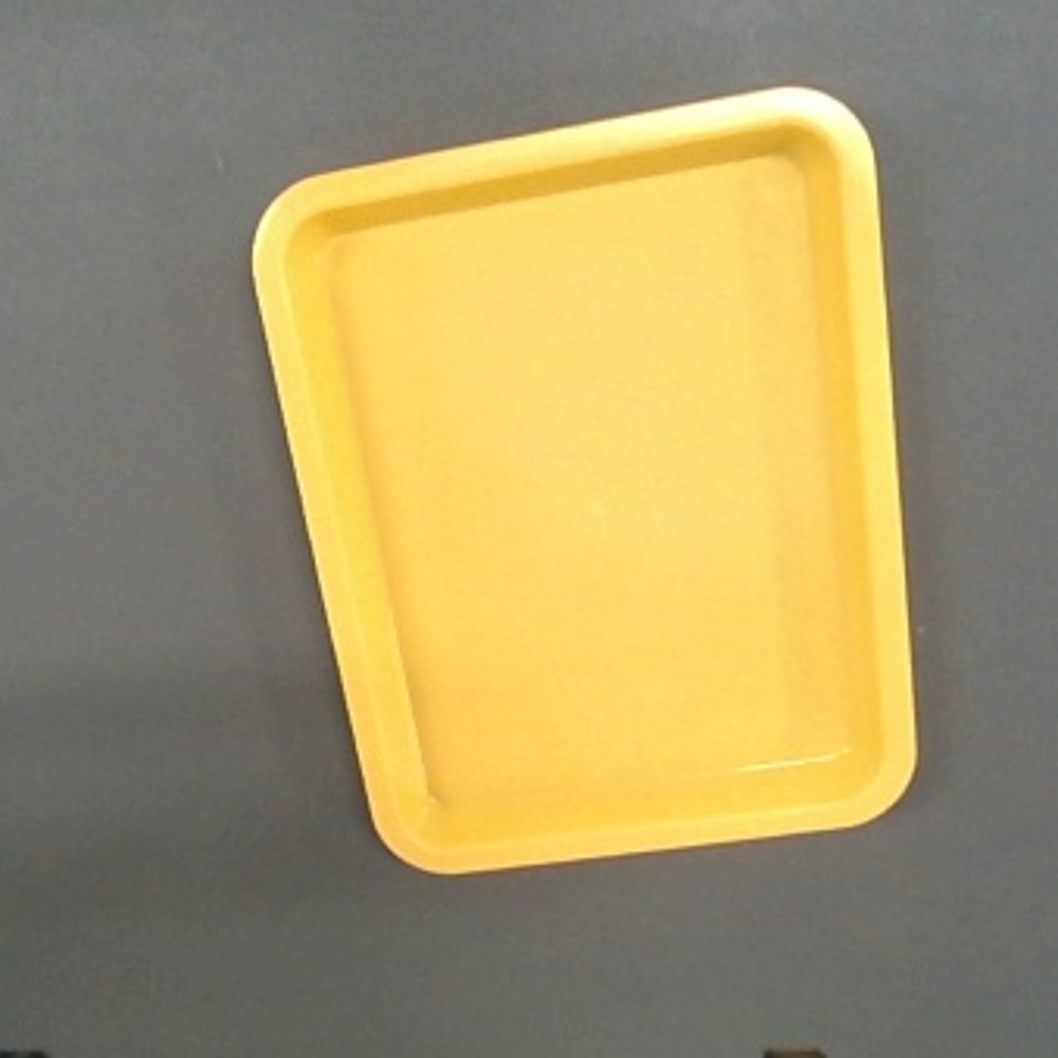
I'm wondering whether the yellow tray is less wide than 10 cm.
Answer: Nope
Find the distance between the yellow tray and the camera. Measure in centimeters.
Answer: 55.5
